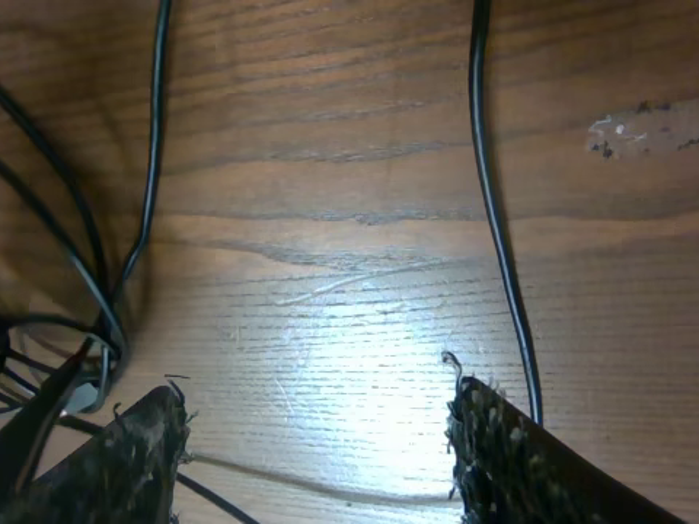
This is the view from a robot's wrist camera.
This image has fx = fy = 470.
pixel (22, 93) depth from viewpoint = 0.208 metres.
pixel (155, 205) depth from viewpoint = 0.213 metres.
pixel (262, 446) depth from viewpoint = 0.247 metres.
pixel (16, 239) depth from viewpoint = 0.235 metres.
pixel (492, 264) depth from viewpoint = 0.193 metres.
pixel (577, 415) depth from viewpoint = 0.207 metres.
